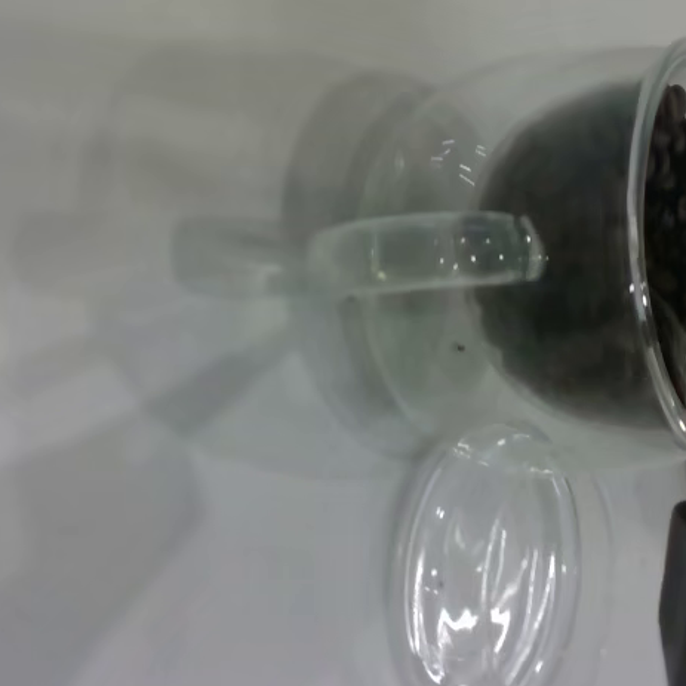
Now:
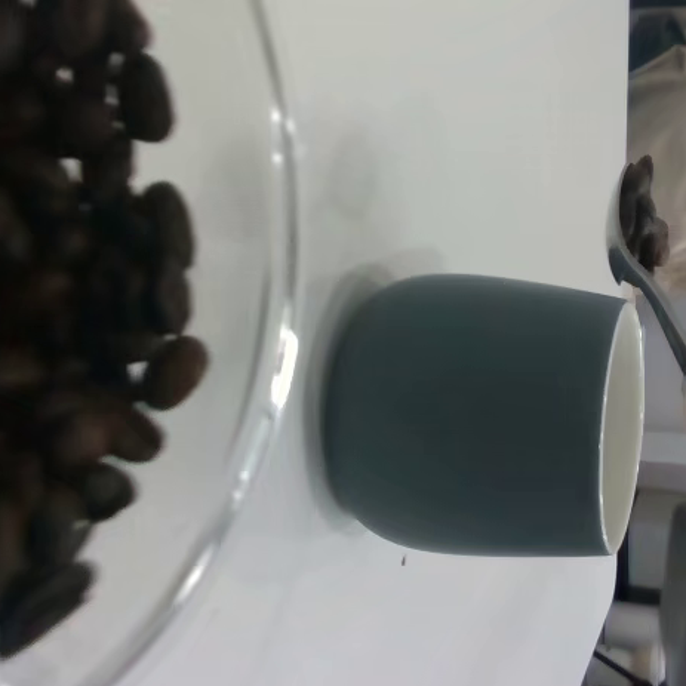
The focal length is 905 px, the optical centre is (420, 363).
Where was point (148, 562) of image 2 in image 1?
[604, 519]
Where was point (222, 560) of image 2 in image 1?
[640, 534]
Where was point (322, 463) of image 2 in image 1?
out of view
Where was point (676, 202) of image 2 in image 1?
out of view
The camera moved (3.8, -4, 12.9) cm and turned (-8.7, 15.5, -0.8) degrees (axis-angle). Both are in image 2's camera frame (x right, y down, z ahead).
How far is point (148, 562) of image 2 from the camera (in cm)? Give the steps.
Same point in image 1: (604, 519)
Lens distortion: small
Without the rotation = (604, 519) rotated by (8.7, -15.5, 0.8) degrees = (354, 379)
Parallax in x = 354 − 148 = 206 px
Pixels from centre = 354 − 420 = -66 px
Depth = (focal length × move right − pixels from centre × move ahead) ÷ parallax = (905 × 3.8 − (-66) × 12.9) ÷ 206 = (3439 − (-851.4)) ÷ 206 = 4290.4 ÷ 206 = 20.8 cm
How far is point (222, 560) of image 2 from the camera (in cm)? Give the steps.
Same point in image 1: (640, 534)
Lens distortion: small
Without the rotation = (640, 534) rotated by (8.7, -15.5, 0.8) degrees = (388, 392)
Parallax in y = 392 − 560 = -168 px
Pixels from centre = 392 − 363 = 29 px
Depth = (focal length × move down − pixels from centre × move ahead) ÷ parallax = (905 × (-4) − 29 × 12.9) ÷ (-168) = (-3620 − 374.1) ÷ (-168) = -3994.1 ÷ (-168) = 23.8 cm
